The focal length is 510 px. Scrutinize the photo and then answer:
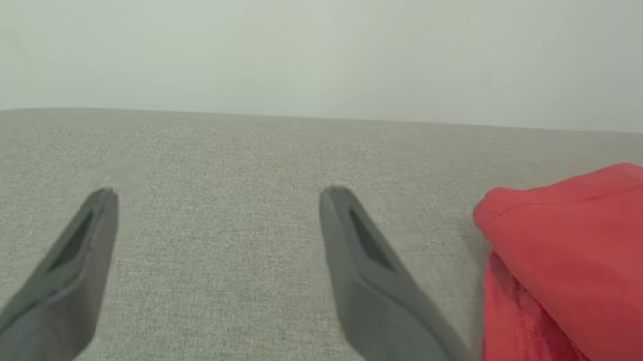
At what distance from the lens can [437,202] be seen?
36.5 cm

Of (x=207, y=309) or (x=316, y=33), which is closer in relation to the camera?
(x=207, y=309)

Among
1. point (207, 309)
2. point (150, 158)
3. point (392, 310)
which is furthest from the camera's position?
point (150, 158)

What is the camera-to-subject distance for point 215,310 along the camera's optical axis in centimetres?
25.3

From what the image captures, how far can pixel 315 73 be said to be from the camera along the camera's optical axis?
2.137 feet

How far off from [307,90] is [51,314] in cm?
60.3

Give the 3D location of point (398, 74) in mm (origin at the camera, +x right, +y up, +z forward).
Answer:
(93, 132, 667)

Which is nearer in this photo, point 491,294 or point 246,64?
point 491,294

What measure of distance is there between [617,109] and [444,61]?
0.237m

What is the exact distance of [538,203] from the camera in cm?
31.3

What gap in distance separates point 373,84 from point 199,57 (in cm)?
22.2

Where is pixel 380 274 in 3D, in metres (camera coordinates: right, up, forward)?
(0.010, -0.017, 0.092)

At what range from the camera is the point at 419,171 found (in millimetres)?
403

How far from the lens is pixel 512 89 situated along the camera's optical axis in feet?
2.280

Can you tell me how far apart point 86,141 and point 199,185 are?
0.417ft

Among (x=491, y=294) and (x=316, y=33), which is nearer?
(x=491, y=294)

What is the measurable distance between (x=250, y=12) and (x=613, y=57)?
44.5cm

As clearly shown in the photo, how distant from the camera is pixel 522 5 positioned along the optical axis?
0.647 metres

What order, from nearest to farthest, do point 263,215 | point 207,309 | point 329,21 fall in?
1. point 207,309
2. point 263,215
3. point 329,21

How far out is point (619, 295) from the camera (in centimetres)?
25.3

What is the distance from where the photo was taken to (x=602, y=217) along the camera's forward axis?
11.81 inches

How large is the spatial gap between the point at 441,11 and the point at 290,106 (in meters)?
0.207

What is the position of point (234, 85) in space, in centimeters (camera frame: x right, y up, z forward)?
(-11.1, 12.3, 64.5)
